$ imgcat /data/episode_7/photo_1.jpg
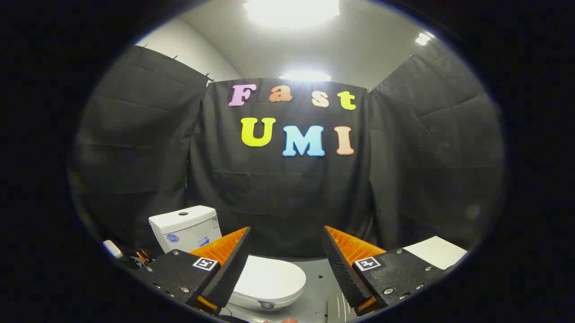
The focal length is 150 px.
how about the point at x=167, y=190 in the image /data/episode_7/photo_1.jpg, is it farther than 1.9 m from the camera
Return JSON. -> {"value": false}
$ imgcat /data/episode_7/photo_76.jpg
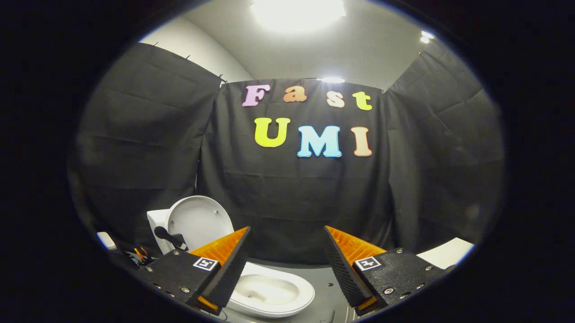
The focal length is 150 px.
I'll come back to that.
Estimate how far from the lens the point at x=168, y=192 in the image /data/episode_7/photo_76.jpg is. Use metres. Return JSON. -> {"value_m": 0.853}
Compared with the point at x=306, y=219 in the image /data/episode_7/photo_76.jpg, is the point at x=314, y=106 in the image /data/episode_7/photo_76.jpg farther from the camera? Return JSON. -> {"value": true}
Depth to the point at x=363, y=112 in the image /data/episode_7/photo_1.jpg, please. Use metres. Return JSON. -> {"value_m": 1.245}
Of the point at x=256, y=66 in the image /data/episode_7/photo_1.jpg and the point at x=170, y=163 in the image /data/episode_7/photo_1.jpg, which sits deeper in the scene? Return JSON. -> {"value": "point at x=256, y=66 in the image /data/episode_7/photo_1.jpg"}
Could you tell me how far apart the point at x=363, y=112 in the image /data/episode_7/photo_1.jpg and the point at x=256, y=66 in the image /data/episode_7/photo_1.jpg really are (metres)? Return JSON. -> {"value_m": 2.530}
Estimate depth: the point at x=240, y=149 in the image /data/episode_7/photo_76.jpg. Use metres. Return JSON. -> {"value_m": 1.200}
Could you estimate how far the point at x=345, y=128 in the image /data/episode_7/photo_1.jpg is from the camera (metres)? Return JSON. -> {"value_m": 1.245}
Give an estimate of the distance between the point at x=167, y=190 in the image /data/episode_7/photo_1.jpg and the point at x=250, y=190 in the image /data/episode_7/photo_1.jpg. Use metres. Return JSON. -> {"value_m": 0.751}
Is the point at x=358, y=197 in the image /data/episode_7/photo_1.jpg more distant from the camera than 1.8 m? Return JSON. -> {"value": false}
